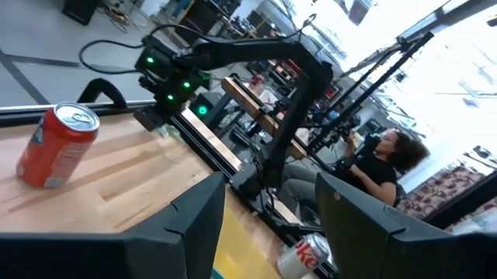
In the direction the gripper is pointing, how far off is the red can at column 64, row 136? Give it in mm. I'd say 203 mm.
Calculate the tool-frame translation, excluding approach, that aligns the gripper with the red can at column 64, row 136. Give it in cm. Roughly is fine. You'd move 25 cm to the left and 5 cm down.
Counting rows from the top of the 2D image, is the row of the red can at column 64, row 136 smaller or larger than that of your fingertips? The row number is smaller for the red can at column 64, row 136.
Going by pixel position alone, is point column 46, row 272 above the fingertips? No.
